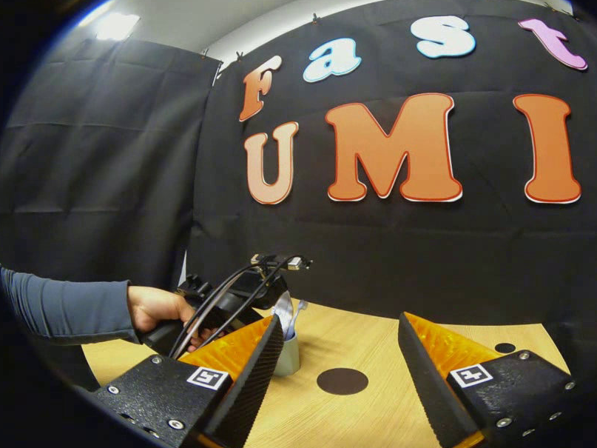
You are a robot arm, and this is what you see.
Report the depth value at the booth wall near 378,253. [inches] 22.3 inches
Give me the depth of the spot at 278,215. [inches] 30.6 inches
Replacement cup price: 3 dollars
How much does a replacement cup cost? 3 dollars
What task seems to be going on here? Handling utensils in a cup with hand-held grippers
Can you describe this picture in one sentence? A gripper with two black and orange jaws faces a wooden table where a person's hand holds a black device with cables near a cup of utensils, with colourful letters on a black curtain behind.
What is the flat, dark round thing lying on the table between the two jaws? It looks like a dark round coaster or disc.
